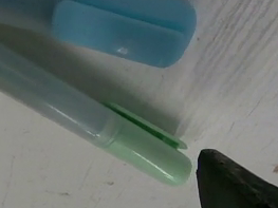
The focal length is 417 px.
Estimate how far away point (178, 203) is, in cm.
24.2
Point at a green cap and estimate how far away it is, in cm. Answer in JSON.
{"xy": [151, 154], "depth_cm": 15.8}
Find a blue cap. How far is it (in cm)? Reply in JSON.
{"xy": [123, 27], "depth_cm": 12.5}
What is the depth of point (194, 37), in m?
0.154
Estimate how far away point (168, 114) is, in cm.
18.7
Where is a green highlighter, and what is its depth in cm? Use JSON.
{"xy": [27, 87], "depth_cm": 14.4}
